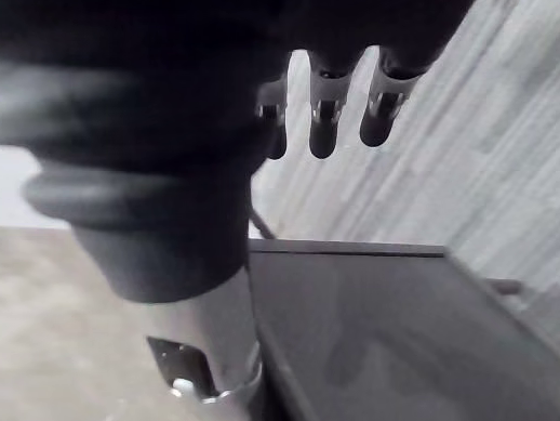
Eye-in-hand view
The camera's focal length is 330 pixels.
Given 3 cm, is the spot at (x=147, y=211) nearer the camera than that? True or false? False.
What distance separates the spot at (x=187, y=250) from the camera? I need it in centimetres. 6.0 cm.
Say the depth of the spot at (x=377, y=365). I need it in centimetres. 12.7 cm.
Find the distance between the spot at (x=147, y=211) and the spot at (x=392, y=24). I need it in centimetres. 6.2 cm.
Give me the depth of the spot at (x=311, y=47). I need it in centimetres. 7.1 cm.
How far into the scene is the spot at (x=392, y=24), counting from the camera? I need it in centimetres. 7.1 cm.
